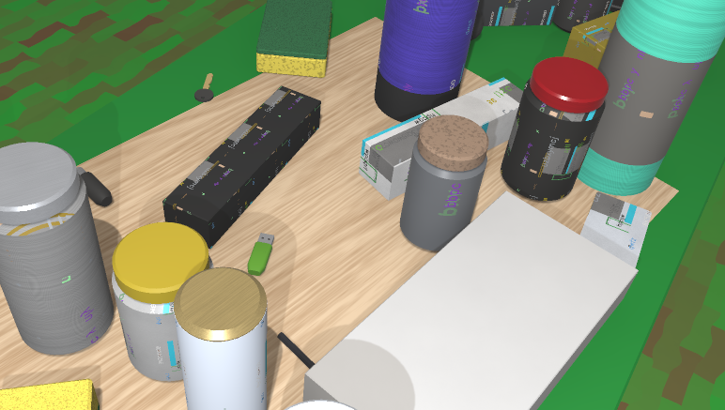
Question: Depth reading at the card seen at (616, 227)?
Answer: 0.694m.

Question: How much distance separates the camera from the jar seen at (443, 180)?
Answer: 0.587m.

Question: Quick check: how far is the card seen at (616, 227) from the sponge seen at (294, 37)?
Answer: 0.388m.

